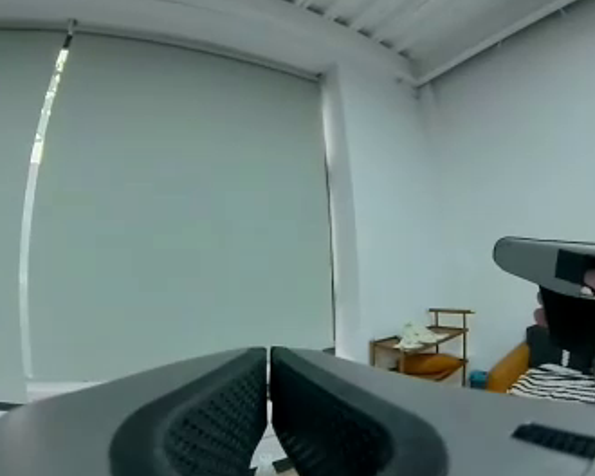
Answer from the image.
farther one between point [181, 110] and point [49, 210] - point [181, 110]
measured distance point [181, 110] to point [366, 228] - 1.47 m
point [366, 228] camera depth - 1.90 m
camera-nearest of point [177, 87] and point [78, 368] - point [78, 368]
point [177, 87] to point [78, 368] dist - 1.77 m
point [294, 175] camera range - 1.91 m
